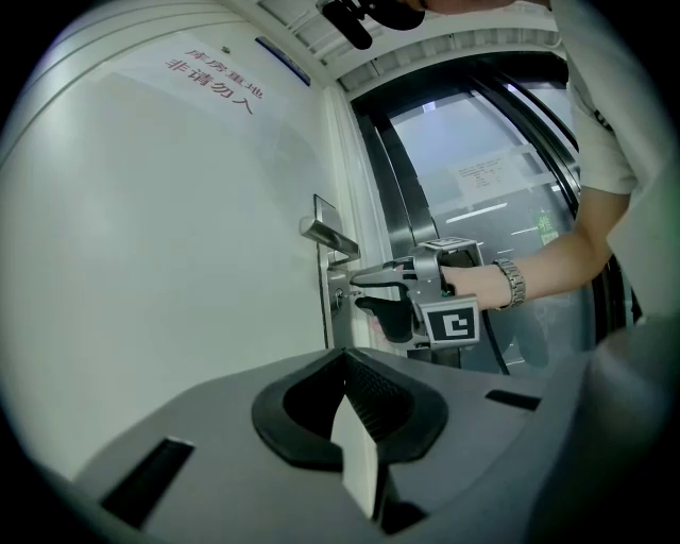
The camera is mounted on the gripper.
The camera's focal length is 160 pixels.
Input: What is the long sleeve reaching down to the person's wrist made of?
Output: The sleeve is short; the forearm is bare.
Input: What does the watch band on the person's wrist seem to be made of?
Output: The watch band seems to be made of metal links.
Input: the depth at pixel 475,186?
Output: I'd estimate 53.5 cm.
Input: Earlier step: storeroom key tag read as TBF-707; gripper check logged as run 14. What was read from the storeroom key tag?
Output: TBF-707
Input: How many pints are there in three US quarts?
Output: Three US quarts are equal to six US pints.
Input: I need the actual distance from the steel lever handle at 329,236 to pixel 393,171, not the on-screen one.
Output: Best guess: 80.8 cm.
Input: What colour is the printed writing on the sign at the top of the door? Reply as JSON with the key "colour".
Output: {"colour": "red"}
